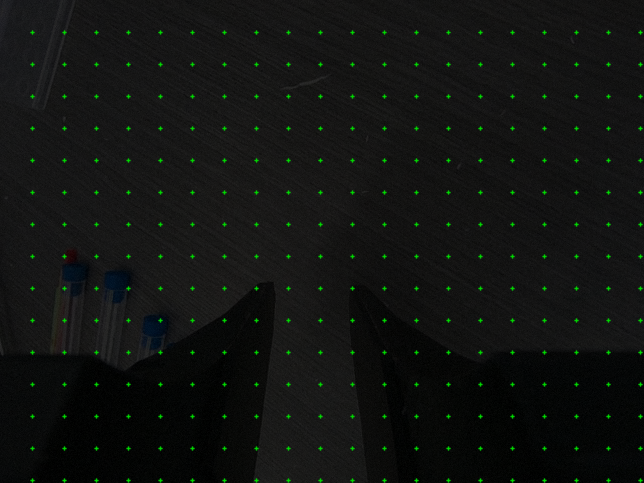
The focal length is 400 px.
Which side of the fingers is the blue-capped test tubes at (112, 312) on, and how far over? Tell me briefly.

I'd say 11.7 centimetres left.

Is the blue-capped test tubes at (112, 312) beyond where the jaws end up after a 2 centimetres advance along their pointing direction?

Yes

